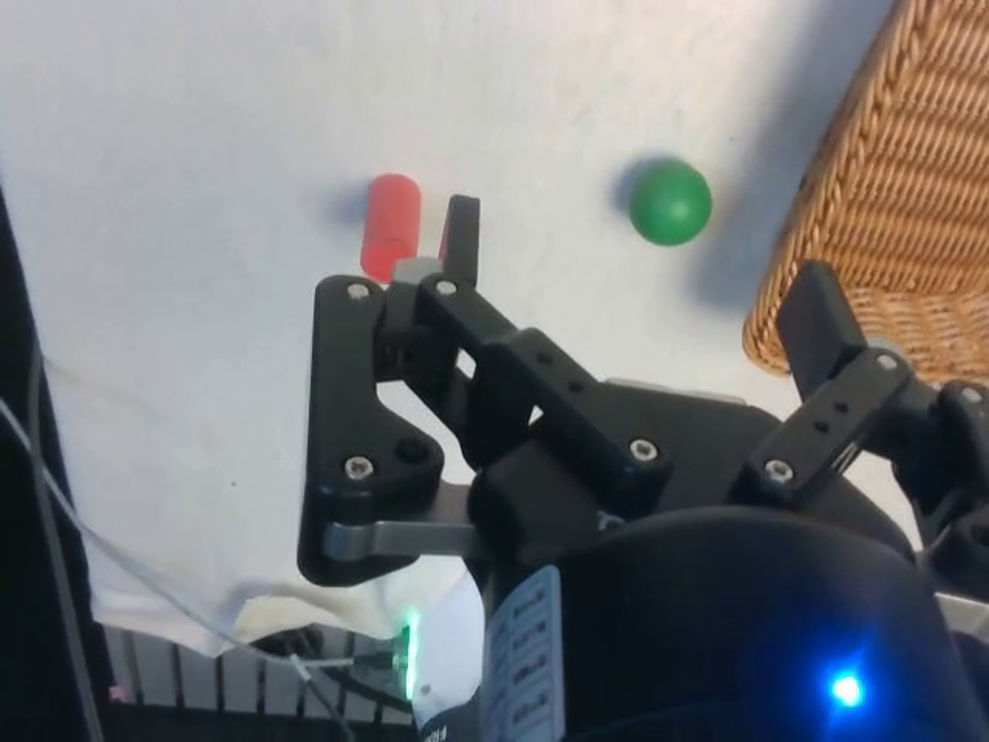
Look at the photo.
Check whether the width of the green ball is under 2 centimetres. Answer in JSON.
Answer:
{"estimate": false}
